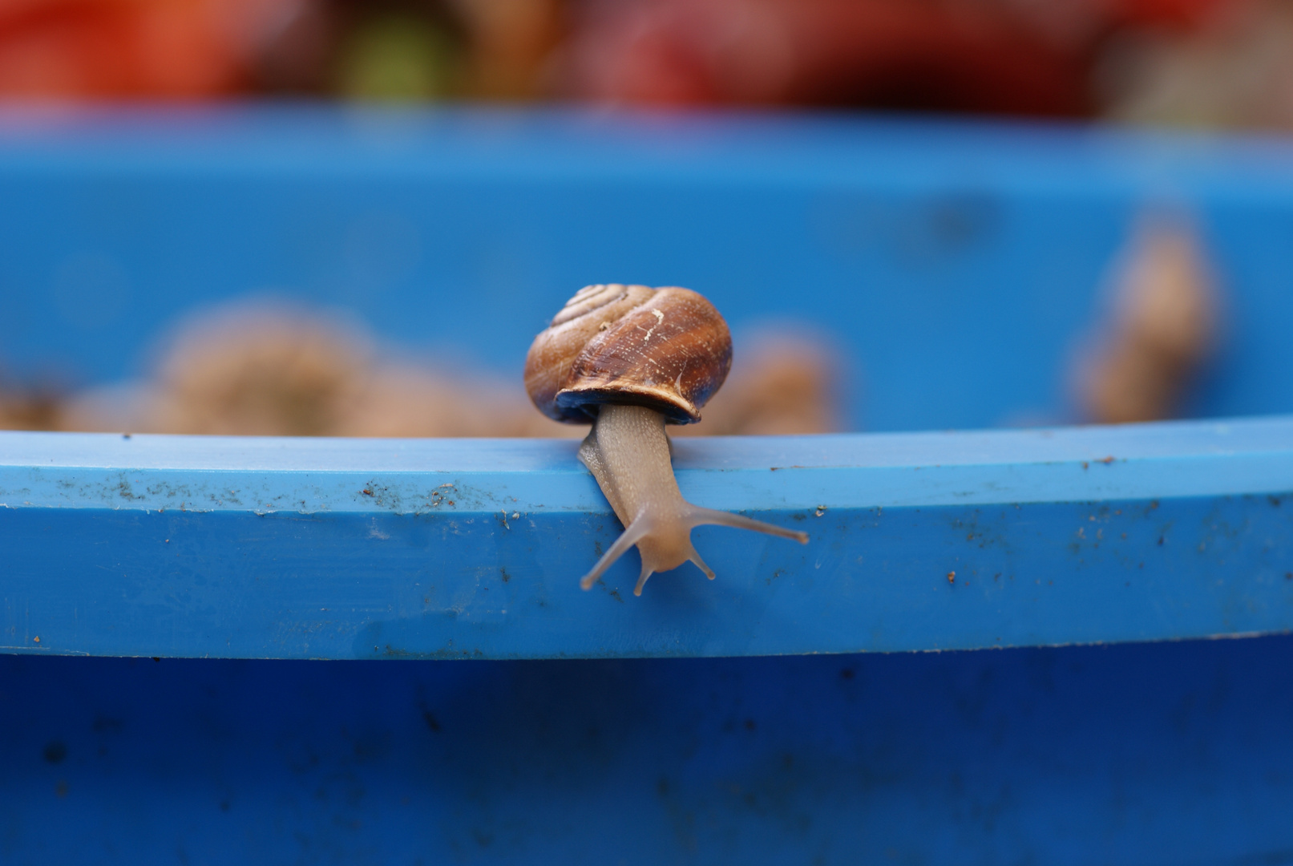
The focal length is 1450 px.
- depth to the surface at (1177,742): 177 mm
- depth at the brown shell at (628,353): 174 mm
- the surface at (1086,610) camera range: 168 mm
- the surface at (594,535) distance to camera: 163 mm
